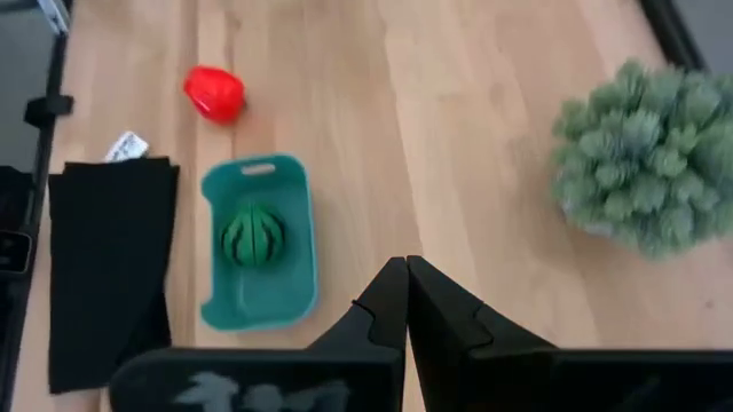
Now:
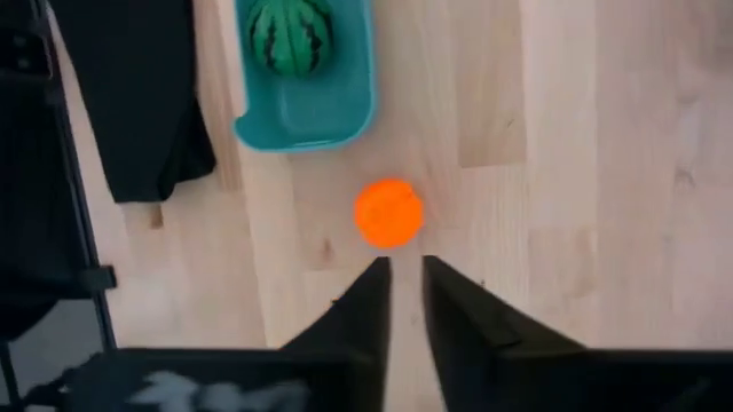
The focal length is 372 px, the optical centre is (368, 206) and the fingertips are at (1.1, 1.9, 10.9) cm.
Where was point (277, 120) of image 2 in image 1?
[235, 305]
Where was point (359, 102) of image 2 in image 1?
[304, 287]
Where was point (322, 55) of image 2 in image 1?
[275, 250]
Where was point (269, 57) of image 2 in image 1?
[235, 250]
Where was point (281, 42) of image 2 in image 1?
[245, 241]
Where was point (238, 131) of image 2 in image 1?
[202, 314]
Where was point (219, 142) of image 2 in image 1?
[177, 329]
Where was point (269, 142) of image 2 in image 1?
[228, 323]
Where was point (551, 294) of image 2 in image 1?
out of view
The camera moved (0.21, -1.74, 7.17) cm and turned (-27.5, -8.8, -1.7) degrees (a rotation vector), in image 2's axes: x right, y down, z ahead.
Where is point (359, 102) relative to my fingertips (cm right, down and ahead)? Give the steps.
Same point in image 1: (304, 287)
Lens distortion: small
Without the rotation = (304, 287) rotated by (27.5, 8.8, 1.7) degrees = (363, 104)
Disparity in x = 363 - 359 = 4 px, too small to triangulate
Depth ~ 28.5 cm
Right of the camera = (x - centre x) * depth / focal length = (359 - 368) * 28.5 / 372 = -0.7 cm
Down from the camera = (y - centre y) * depth / focal length = (102 - 206) * 28.5 / 372 = -8.0 cm
Offset = (right, down, depth) - fingertips = (-0.7, -8.0, 28.5) - (1.1, 1.9, 10.9) = (-1.8, -9.9, 17.6) cm
Is that point where the fingertips would close? no
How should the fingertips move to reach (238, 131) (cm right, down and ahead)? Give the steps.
Same point in image 1: (202, 314)
Lens distortion: small
Without the rotation = (202, 314) rotated by (27.5, 8.8, 1.7) degrees = (269, 127)
Disparity in x = 269 - 238 = 31 px
Pixels from centre = 269 - 368 = -99 px
Depth = (focal length * move right - pixels from centre * move ahead) / disparity = (372 * 0.21 - (-99) * 7.17) / 31 = (78.12 - (-709.83)) / 31 = 787.95 / 31 = 25.4 cm
Right of the camera = (x - centre x) * depth / focal length = (238 - 368) * 25.4 / 372 = -8.9 cm
Down from the camera = (y - centre y) * depth / focal length = (131 - 206) * 25.4 / 372 = -5.1 cm
Offset = (right, down, depth) - fingertips = (-8.9, -5.1, 25.4) - (1.1, 1.9, 10.9) = (-10.0, -7.0, 14.5) cm
Is that point where the fingertips would close? no
